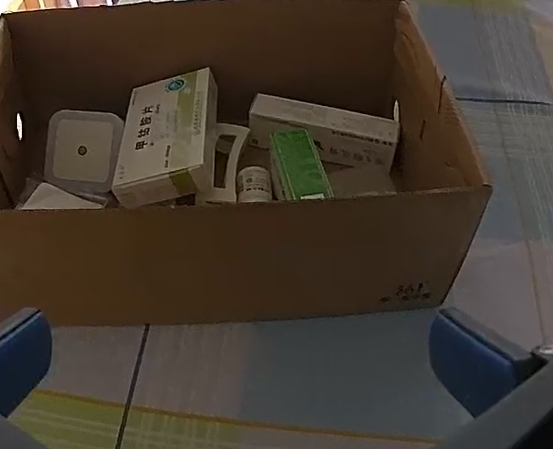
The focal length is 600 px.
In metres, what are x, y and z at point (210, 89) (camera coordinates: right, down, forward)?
(-0.052, -0.107, 0.470)

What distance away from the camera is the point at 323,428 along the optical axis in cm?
36.8

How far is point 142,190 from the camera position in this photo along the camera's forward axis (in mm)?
417

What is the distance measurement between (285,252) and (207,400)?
0.370 feet

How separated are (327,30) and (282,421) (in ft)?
0.983

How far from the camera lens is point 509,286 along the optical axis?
0.437 meters

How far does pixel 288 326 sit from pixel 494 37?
0.431m

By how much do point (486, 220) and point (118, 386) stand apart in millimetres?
311

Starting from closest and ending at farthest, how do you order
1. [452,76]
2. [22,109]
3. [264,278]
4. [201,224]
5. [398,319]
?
[201,224] → [264,278] → [398,319] → [22,109] → [452,76]

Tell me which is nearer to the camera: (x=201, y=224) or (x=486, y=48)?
(x=201, y=224)

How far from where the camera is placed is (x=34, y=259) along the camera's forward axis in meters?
0.334

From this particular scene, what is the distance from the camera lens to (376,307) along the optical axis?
1.349 feet

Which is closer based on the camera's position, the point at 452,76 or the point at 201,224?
the point at 201,224

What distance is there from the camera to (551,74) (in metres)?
0.598

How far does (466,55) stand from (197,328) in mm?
416

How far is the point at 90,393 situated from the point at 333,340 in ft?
0.548

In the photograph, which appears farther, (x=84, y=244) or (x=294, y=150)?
(x=294, y=150)

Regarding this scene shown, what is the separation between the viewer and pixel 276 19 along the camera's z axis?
456mm

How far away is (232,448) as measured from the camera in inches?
14.06

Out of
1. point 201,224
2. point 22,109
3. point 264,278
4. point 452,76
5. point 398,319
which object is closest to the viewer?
point 201,224

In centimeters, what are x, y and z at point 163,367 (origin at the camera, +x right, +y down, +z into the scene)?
(-7.4, 9.6, 38.9)

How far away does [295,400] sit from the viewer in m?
0.380

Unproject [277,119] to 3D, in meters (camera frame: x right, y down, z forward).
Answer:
(0.001, -0.085, 0.487)
